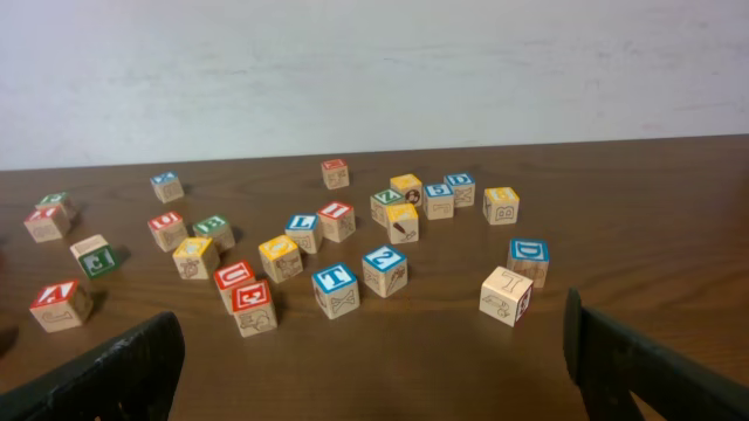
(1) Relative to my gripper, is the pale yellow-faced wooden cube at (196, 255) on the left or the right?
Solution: left
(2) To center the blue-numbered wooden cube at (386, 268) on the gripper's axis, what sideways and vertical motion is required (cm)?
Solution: right by 1.2 centimeters / down by 11.2 centimeters
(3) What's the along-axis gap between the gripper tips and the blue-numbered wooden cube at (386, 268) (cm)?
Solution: 20.5 centimeters
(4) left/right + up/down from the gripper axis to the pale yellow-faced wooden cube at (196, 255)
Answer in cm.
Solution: left by 17.0 centimeters / down by 12.1 centimeters
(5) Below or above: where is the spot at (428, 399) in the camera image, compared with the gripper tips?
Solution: below
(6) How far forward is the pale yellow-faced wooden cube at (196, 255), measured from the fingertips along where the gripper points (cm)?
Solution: 24.0 centimeters
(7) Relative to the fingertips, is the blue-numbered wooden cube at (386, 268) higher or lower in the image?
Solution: higher
